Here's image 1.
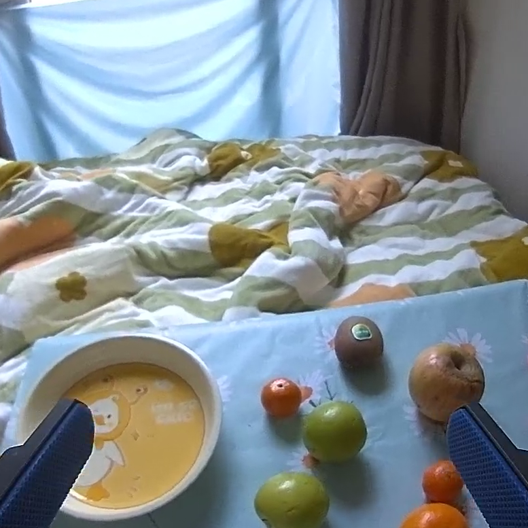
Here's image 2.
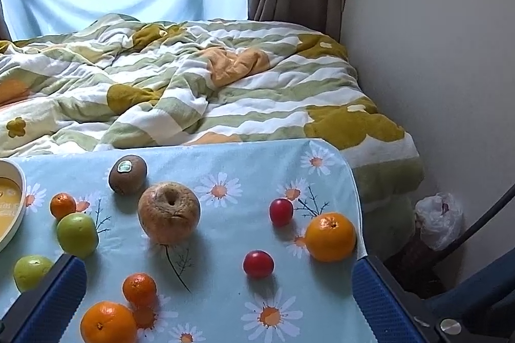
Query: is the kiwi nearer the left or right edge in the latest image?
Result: left
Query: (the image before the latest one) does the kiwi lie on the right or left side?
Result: right
